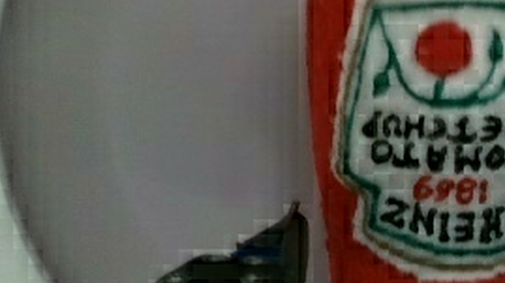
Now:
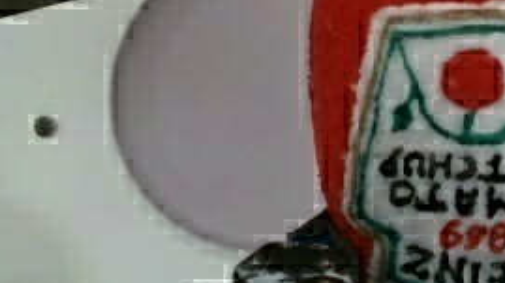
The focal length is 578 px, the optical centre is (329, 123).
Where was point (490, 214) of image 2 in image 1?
moved
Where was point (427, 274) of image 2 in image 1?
moved
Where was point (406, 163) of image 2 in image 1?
moved
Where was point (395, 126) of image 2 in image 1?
moved
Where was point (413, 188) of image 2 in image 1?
moved
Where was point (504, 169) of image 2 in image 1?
moved
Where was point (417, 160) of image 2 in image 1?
moved
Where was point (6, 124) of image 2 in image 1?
out of view
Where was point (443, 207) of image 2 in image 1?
moved
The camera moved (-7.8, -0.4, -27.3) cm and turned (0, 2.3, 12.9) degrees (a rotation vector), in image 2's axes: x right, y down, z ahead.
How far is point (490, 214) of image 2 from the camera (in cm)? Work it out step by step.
Match in image 1: it moved, so can't triangulate
Estimated depth ≈ 12.1 cm
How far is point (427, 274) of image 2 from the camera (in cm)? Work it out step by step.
Match in image 1: it moved, so can't triangulate
Estimated depth ≈ 12.2 cm
